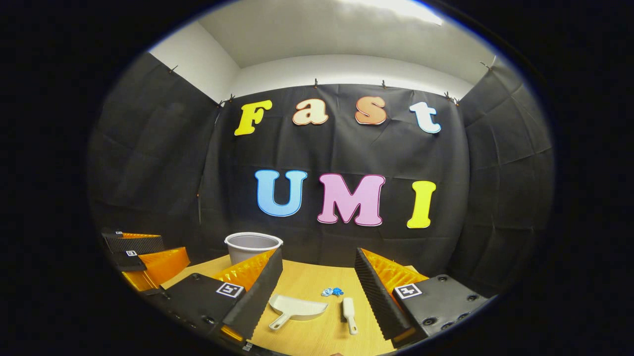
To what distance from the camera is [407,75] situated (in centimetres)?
86.3

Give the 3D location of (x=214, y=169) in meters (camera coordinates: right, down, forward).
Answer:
(-0.724, -0.096, 0.939)

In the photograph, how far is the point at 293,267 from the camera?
2.403ft

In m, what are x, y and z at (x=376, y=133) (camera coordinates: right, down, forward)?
(0.329, -0.306, 0.806)

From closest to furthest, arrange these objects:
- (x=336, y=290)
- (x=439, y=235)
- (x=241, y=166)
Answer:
1. (x=336, y=290)
2. (x=439, y=235)
3. (x=241, y=166)

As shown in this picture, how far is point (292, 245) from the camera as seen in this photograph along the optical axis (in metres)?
0.838

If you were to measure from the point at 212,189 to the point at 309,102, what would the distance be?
3.047ft

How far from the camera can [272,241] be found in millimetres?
601

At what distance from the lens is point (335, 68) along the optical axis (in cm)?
98.6

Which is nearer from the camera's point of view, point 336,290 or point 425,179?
point 336,290

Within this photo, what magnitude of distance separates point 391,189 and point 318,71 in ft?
3.829

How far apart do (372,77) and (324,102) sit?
0.504 meters

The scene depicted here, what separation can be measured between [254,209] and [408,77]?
161.8 cm

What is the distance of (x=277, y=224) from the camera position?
86.3 cm

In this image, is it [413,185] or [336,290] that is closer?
[336,290]

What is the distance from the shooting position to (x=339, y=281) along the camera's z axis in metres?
0.605

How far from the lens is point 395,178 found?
76.3 cm

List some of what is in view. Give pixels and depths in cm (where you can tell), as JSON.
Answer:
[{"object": "dustpan", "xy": [297, 307]}, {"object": "blue trash", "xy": [334, 292], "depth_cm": 48.0}, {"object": "garbage bin", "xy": [251, 247]}, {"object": "small white broom", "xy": [349, 312]}]
